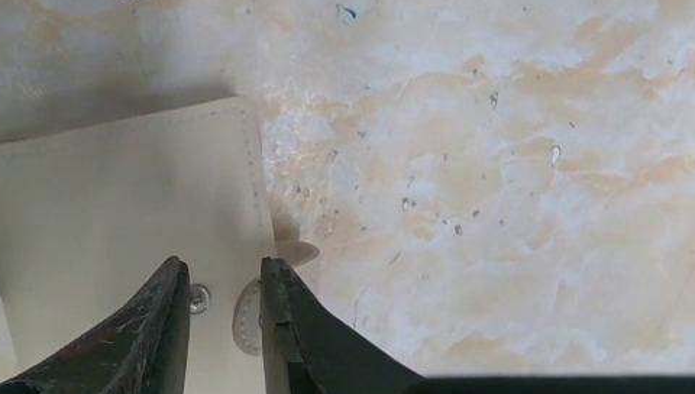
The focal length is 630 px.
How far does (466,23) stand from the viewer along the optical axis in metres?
0.192

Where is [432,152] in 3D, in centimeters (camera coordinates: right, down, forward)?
(2.5, -1.4, 20.0)

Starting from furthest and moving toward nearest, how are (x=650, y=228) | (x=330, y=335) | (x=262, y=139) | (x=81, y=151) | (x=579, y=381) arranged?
(x=650, y=228) > (x=262, y=139) > (x=81, y=151) > (x=330, y=335) > (x=579, y=381)

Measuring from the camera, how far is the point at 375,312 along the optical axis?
209 millimetres

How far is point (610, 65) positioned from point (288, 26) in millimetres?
106

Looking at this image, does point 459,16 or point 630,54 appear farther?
point 630,54

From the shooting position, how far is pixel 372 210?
0.652 feet

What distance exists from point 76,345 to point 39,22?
10.1 centimetres

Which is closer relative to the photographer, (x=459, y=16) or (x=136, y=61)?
(x=136, y=61)

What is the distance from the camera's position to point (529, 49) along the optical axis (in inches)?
7.92

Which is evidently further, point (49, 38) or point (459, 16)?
point (459, 16)

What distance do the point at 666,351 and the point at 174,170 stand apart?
0.654 feet

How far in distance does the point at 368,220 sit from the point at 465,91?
4.9 cm

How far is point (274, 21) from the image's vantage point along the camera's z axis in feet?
0.566

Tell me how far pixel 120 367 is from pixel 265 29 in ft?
0.380

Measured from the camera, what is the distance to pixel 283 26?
174mm

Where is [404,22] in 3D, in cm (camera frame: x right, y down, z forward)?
(1.6, -5.1, 18.5)

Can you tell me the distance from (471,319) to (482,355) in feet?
0.052

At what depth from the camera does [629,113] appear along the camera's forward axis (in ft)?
0.720

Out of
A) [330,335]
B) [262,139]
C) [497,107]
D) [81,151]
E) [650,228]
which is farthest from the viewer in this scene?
[650,228]

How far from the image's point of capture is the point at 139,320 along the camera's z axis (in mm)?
98

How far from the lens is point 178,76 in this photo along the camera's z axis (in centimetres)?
16.8

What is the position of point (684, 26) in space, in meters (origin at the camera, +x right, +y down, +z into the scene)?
(0.106, -0.054, 0.217)
